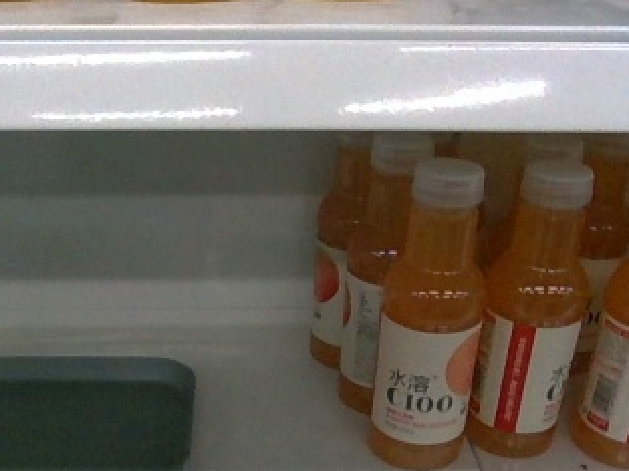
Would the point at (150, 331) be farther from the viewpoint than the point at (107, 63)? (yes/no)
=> yes
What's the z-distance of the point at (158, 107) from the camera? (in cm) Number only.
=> 26.4
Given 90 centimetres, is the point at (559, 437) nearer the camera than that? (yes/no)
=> yes
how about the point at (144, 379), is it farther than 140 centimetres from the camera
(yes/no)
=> no
